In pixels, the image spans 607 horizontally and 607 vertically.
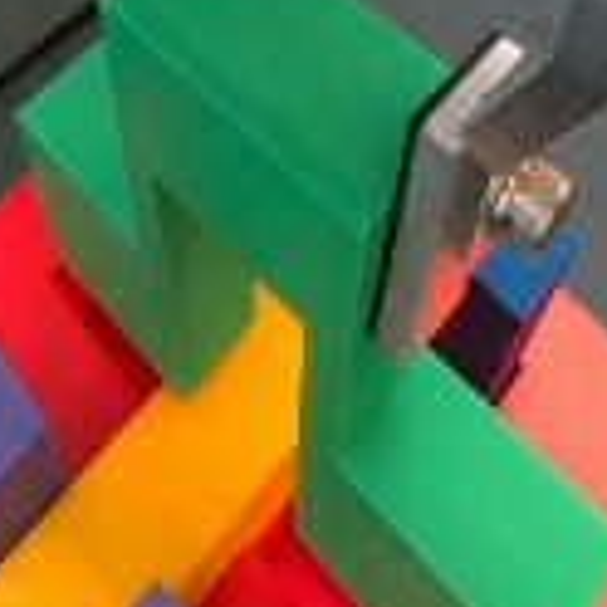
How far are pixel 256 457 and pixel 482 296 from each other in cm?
7.1

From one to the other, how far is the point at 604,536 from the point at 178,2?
0.12 m

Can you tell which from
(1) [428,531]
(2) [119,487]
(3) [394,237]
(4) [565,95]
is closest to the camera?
(4) [565,95]

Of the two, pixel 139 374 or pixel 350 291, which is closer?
pixel 350 291

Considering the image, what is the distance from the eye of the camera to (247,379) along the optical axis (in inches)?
8.88

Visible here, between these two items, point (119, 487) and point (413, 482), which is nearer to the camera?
point (413, 482)

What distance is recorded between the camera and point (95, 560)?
0.20 metres

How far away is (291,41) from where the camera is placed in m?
0.14

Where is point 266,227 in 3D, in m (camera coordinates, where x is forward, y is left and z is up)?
(0.139, 0.007, 0.010)

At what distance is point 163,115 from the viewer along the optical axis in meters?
0.15

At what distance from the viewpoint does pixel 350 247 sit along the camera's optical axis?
123 mm

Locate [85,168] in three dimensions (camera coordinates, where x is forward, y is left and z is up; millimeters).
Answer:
(201, 58, 27)

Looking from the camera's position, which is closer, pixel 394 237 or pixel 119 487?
pixel 394 237

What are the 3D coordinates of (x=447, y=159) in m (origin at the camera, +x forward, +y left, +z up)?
(0.111, -0.020, 0.015)

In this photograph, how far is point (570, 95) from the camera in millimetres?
101

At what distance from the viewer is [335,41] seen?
141 millimetres

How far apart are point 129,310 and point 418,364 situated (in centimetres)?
8.4

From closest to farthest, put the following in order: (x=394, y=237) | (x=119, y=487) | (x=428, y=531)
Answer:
1. (x=394, y=237)
2. (x=428, y=531)
3. (x=119, y=487)

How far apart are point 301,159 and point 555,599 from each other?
0.280 ft

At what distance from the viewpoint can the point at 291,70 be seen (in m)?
0.14

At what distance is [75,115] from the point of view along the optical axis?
209mm

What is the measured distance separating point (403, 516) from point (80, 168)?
0.11m
